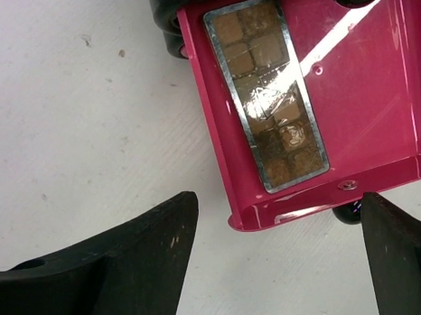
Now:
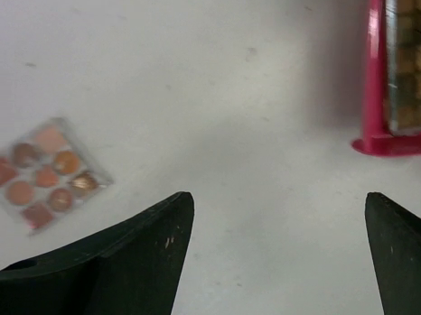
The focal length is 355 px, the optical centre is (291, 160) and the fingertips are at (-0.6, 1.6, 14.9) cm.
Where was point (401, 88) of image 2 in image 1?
[264, 146]
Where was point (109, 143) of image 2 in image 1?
out of view
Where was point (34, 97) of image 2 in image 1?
out of view
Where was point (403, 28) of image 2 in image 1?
[247, 88]
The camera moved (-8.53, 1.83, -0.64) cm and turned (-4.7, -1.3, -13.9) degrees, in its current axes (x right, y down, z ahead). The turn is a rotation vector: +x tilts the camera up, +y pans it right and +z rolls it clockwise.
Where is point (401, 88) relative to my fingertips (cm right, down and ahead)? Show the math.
In image 1: (264, 146)
Lens distortion: small
With the camera's turn undone = (264, 146) rotated by (4.7, 1.3, 13.9) degrees = (280, 112)
Disparity in x = 280 - 401 = -121 px
Pixels from centre = 280 - 291 = -11 px
Depth = (focal length * move right - pixels from centre * move ahead) / disparity = (355 * (-8.53) - (-11) * (-0.64)) / (-121) = (-3028.15 - 7.04) / (-121) = -3035.19 / (-121) = 25.1 cm
Right of the camera = (x - centre x) * depth / focal length = (401 - 291) * 25.1 / 355 = 7.8 cm
Down from the camera = (y - centre y) * depth / focal length = (88 - 160) * 25.1 / 355 = -5.1 cm
From the fingertips = (right, down, depth) - fingertips = (7.8, -5.1, 25.1) - (-0.6, 1.6, 14.9) = (8.4, -6.7, 10.2) cm
Would the fingertips close on that exact spot? no
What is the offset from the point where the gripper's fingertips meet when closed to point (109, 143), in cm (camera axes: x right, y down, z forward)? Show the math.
In image 1: out of view, so can't triangulate
Depth by eye ≈ 27.9 cm
Right of the camera = (x - centre x) * depth / focal length = (109 - 291) * 27.9 / 355 = -14.3 cm
Down from the camera = (y - centre y) * depth / focal length = (143 - 160) * 27.9 / 355 = -1.3 cm
From the fingertips = (right, down, depth) - fingertips = (-14.3, -1.3, 27.9) - (-0.6, 1.6, 14.9) = (-13.7, -2.9, 13.0) cm
Would the fingertips close on that exact spot? no
